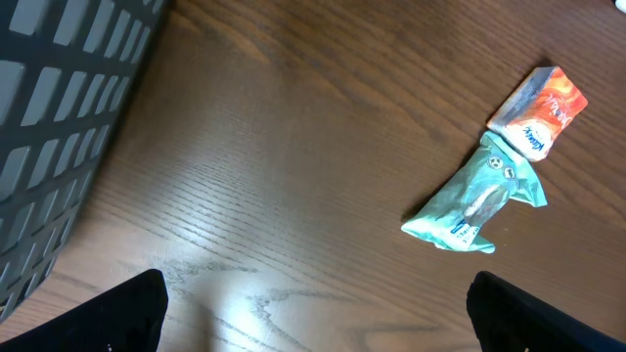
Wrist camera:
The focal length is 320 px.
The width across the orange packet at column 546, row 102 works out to 7.3 cm.
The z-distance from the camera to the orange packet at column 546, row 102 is 27.9 cm.
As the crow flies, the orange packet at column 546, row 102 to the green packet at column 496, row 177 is 7.9 cm.
